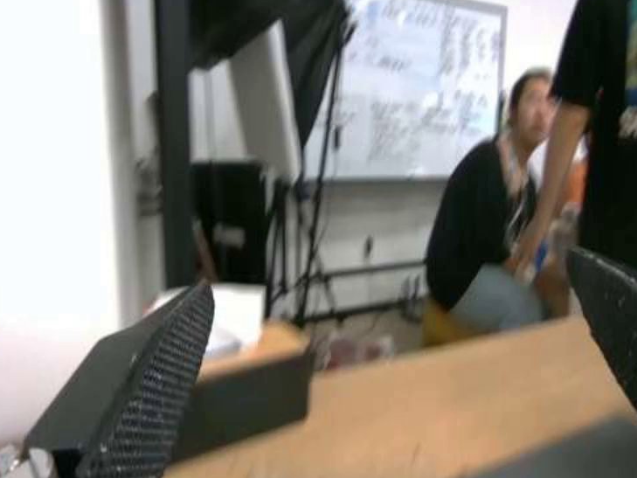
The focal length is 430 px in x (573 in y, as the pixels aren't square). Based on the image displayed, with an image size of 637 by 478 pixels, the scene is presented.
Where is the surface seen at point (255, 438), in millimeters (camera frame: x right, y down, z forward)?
(-76, 182, 527)

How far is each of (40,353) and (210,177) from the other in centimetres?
201.0

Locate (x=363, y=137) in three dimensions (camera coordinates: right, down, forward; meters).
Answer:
(0.270, -0.457, 2.558)

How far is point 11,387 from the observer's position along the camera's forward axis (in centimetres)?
48.0

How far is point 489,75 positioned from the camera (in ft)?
9.242

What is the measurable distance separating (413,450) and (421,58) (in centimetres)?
241.0

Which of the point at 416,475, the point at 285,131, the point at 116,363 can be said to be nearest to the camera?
the point at 116,363

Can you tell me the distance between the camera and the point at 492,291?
1736mm

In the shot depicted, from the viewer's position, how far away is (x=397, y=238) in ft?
9.761

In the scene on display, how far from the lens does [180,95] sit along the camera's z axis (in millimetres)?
648

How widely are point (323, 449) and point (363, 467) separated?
0.180 feet

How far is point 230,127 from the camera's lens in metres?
2.399

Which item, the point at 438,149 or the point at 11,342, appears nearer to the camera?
the point at 11,342

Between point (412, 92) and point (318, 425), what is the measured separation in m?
2.326

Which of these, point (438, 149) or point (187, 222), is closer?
point (187, 222)

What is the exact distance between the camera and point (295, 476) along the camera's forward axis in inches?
18.63

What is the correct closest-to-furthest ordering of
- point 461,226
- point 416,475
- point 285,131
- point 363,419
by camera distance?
point 416,475 < point 363,419 < point 285,131 < point 461,226

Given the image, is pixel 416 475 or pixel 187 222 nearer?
pixel 416 475

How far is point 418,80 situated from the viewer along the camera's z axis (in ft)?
8.621

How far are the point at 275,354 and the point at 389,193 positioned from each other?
243.6 cm

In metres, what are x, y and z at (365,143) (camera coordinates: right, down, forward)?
(0.288, -0.432, 2.573)

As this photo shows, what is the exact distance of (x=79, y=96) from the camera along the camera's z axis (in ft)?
1.600

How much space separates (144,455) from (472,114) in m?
3.011
